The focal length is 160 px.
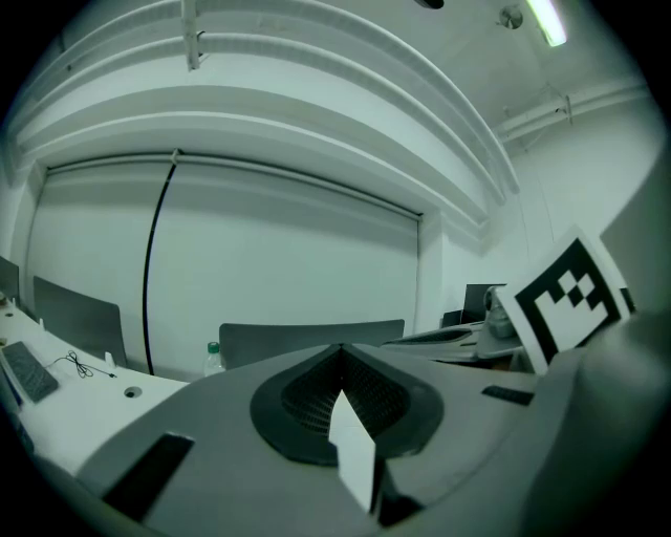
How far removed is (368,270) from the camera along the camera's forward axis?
3.283 ft

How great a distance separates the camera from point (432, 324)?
1024 mm

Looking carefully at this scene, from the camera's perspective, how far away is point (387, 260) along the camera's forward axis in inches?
42.14

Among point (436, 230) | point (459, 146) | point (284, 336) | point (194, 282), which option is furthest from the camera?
point (436, 230)

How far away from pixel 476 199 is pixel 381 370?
76.93 inches

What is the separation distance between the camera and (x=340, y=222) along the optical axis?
0.94 meters

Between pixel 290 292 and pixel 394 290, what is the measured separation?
0.71m

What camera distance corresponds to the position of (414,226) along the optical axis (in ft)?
4.02

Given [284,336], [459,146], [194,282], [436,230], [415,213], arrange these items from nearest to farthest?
1. [284,336]
2. [194,282]
3. [459,146]
4. [436,230]
5. [415,213]

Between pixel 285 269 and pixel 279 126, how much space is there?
73.3 cm

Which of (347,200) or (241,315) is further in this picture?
(347,200)

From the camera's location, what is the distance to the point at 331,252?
0.90m

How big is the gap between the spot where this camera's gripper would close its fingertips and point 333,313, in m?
0.80

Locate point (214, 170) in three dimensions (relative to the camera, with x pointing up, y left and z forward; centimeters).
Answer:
(52.5, 66.5, 65.1)

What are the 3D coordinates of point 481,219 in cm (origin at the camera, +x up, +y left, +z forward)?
(55.3, -168.6, 142.3)

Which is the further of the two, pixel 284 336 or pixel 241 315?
pixel 241 315

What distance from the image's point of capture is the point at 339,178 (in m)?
0.89

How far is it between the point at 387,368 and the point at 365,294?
0.93 meters

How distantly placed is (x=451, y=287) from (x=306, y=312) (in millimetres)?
1098

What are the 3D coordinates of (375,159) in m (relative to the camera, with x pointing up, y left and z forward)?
(0.659, -0.238, 0.850)

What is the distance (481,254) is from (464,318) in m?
0.97

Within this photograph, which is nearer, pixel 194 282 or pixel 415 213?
pixel 194 282

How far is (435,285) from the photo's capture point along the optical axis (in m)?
1.05

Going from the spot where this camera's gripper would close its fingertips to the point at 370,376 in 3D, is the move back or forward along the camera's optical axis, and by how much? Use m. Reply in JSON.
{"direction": "back", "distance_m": 0.034}

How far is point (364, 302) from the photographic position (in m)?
0.97

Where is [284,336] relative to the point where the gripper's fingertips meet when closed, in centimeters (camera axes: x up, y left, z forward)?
(-18.7, 19.0, 39.8)

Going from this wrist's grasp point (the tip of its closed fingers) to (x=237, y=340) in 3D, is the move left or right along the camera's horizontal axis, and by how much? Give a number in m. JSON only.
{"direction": "left", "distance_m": 0.331}
